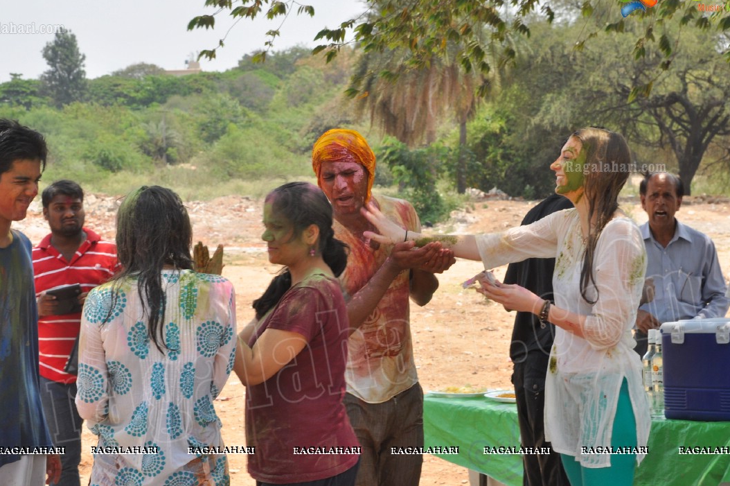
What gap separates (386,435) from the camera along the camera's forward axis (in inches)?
128

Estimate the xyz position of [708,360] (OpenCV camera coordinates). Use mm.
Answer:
(1480, 504, 3539)

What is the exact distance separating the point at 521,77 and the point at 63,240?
2603cm

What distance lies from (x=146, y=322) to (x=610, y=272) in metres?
1.56

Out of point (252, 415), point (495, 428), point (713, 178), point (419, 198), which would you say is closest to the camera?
point (252, 415)

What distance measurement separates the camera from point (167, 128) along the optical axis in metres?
43.3

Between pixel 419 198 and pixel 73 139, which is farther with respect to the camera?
pixel 73 139

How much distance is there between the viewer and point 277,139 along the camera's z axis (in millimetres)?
43489

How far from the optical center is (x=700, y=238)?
16.0ft

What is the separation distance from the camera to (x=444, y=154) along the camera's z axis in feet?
94.3

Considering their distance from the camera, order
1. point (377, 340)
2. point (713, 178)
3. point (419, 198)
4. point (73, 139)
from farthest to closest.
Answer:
point (73, 139)
point (713, 178)
point (419, 198)
point (377, 340)

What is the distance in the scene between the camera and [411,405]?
10.8 feet

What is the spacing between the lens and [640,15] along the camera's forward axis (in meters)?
5.43

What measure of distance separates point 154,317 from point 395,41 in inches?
135

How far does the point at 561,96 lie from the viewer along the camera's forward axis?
27.2m

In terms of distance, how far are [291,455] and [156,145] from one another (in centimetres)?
4040

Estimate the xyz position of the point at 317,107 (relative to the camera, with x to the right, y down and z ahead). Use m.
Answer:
(-2.81, -8.00, 48.97)

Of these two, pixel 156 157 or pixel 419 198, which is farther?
pixel 156 157

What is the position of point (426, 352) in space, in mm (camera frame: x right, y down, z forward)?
(791, 1412, 10631)

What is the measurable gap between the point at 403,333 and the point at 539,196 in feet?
87.0

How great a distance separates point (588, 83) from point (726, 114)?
4365 millimetres

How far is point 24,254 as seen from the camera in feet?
9.38

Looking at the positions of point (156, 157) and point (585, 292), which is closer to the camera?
point (585, 292)
